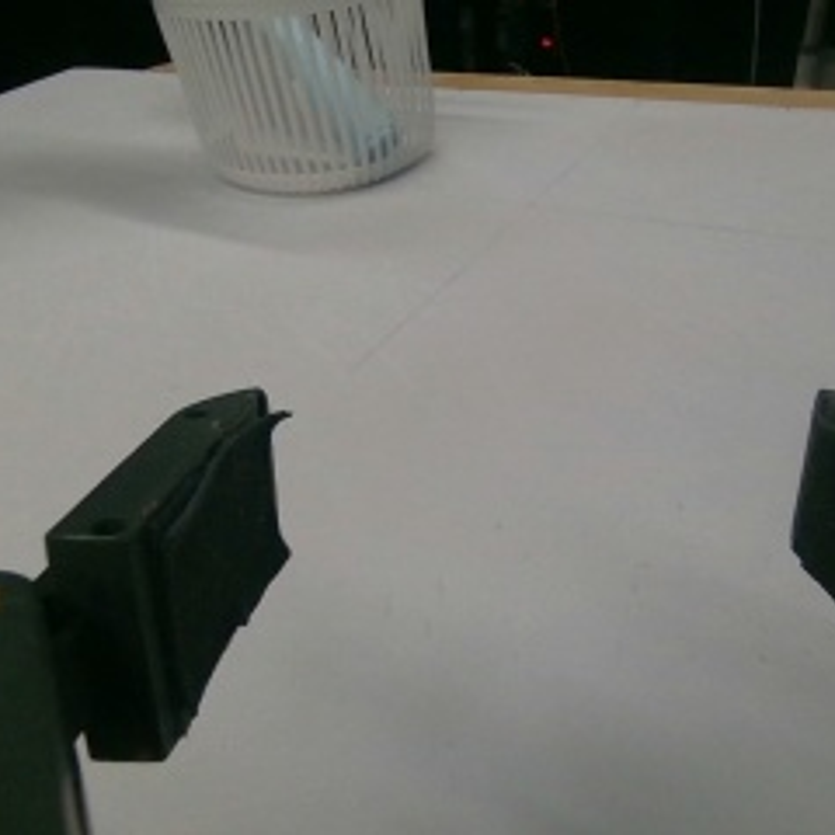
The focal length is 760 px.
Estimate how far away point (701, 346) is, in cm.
23.8
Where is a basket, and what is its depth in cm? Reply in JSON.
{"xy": [304, 85], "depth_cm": 32.6}
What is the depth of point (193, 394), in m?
0.245
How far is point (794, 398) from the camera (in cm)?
21.4
